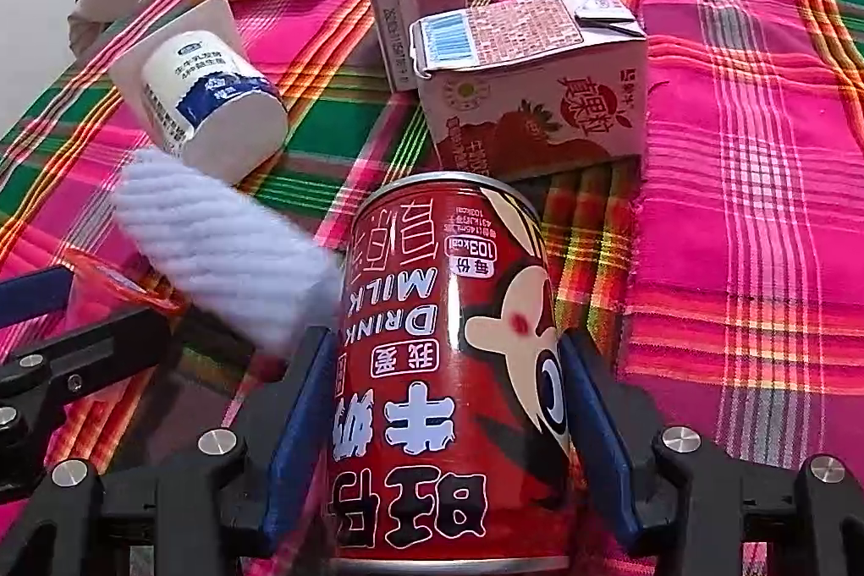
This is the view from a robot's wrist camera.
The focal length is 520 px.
Since the pink strawberry carton near (530, 91) won't move, the plaid cloth near (792, 201) must go to the left in the image to meet it.
In this photo, the way the plaid cloth near (792, 201) must go, left or right, to reach the red milk can near (454, 370) is left.
In this shot, the vertical image direction of the plaid cloth near (792, 201) with respect to the red milk can near (454, 370) is up.
The plaid cloth near (792, 201) is the target; the vertical direction the pink strawberry carton near (530, 91) needs to travel in the image is down.
With the red milk can near (454, 370) as reference, camera depth of the plaid cloth near (792, 201): farther.
depth from camera, the pink strawberry carton near (530, 91) vs the red milk can near (454, 370): farther
